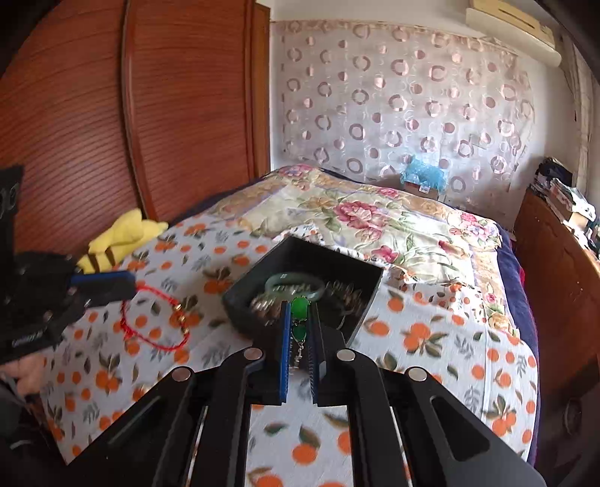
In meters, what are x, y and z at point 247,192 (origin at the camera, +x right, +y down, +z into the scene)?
(-0.254, -0.295, 1.092)

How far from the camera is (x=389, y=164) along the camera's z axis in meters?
1.778

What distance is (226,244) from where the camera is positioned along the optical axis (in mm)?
374

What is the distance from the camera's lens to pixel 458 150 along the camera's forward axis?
1.398 metres

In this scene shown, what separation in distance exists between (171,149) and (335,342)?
1.015 metres

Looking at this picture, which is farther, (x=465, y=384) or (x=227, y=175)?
(x=227, y=175)

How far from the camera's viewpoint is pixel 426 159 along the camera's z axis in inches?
62.88

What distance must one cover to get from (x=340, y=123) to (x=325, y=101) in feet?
0.804

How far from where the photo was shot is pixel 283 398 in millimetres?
68

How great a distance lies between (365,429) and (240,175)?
134.8cm

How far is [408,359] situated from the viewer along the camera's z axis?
212 mm

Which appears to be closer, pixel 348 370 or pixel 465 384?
pixel 348 370

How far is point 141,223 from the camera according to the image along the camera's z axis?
1.908 ft

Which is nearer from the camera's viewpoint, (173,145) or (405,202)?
(173,145)

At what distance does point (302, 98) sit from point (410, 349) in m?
2.161

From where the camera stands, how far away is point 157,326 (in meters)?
0.243

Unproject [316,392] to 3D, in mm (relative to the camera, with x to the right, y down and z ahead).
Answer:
(6, 48, 69)

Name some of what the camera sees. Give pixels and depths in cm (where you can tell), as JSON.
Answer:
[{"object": "green pendant necklace", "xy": [299, 332]}, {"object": "red string bracelet", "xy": [181, 318]}, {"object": "box", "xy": [240, 304]}, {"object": "wooden wardrobe", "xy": [188, 112], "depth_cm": 78.4}]
